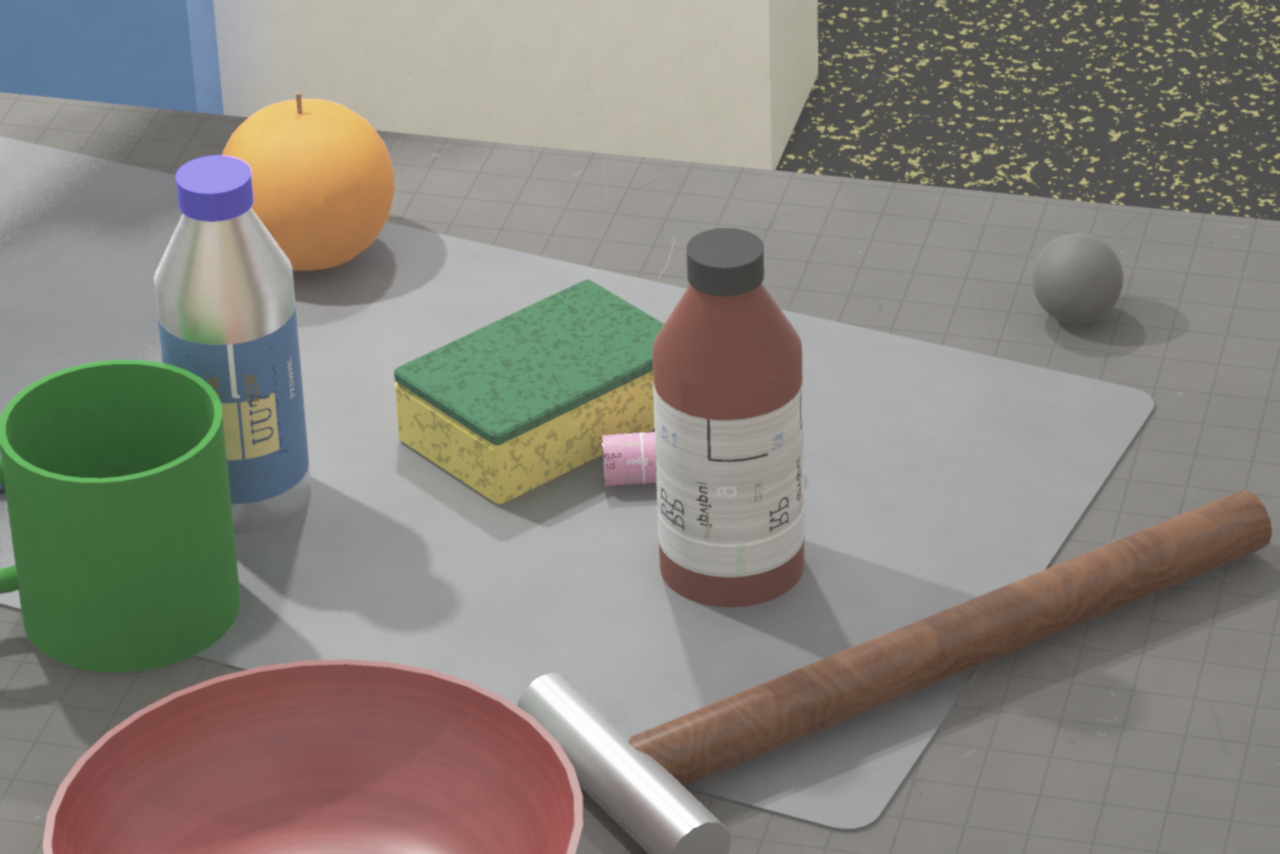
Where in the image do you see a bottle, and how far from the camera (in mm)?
[729, 431], 1702 mm

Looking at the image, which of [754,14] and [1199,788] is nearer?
[1199,788]

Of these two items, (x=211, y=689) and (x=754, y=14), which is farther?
(x=754, y=14)

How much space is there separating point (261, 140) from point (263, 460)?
20.8cm

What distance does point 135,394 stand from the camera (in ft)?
5.75

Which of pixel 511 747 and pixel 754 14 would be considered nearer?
pixel 511 747

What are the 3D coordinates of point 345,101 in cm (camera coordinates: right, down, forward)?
(-23.7, -26.1, 351.4)

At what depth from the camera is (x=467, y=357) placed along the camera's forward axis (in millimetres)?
1843

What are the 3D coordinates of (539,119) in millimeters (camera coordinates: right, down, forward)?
(-80, -244, 3478)

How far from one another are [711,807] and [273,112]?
0.46 meters

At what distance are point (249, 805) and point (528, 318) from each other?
0.32 meters

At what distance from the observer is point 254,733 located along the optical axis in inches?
64.59

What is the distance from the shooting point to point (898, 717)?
1.69m

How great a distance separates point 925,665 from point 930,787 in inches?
2.17

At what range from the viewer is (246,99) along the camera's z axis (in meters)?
3.54

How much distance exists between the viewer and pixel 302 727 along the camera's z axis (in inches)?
64.72

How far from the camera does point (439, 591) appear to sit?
5.787 ft

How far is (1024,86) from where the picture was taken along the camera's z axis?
357.2 cm
